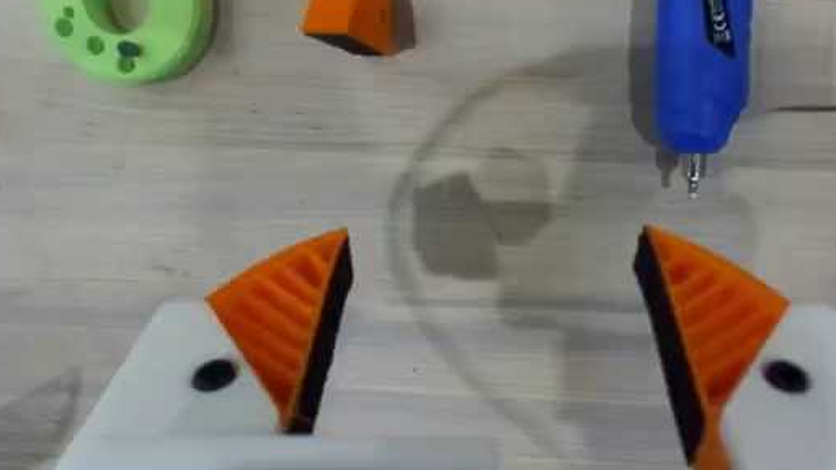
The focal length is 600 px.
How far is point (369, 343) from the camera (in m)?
0.364
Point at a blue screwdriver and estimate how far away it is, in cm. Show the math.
Pixel: (706, 30)
Endpoints: (655, 62), (748, 62)
Apparent size = 748 − 655 = 93 px
Real size ≈ 4.4 cm
Distance from the camera = focal length × real size ÷ apparent size = 600 × 4.4 ÷ 93 = 28.4 cm
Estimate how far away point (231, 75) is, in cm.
34.2
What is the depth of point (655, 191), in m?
0.341
